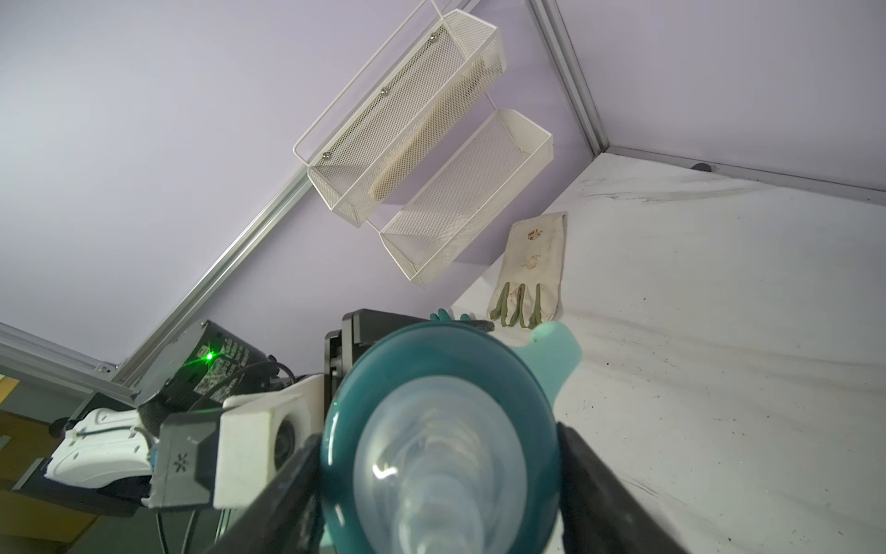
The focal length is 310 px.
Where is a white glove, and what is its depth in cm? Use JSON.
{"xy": [524, 298], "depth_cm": 58.2}
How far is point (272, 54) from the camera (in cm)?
47.1
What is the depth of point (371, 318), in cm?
18.9
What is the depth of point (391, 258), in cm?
66.1
